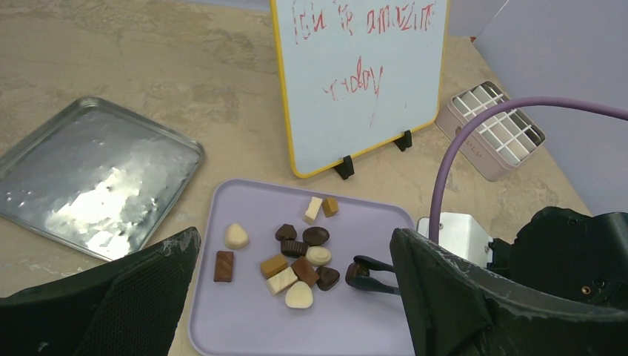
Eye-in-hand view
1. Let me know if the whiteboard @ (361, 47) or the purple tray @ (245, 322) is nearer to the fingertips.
the purple tray
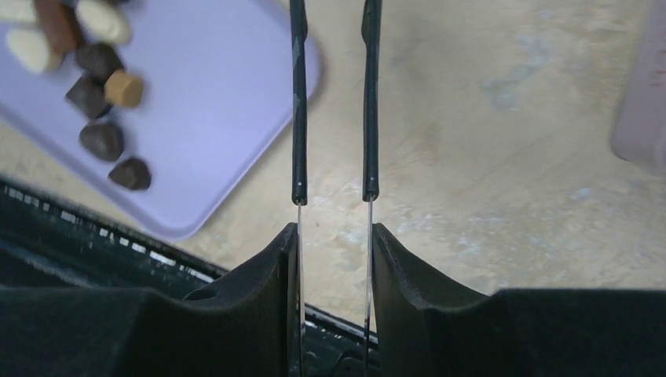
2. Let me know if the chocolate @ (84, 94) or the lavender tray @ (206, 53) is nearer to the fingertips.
the lavender tray
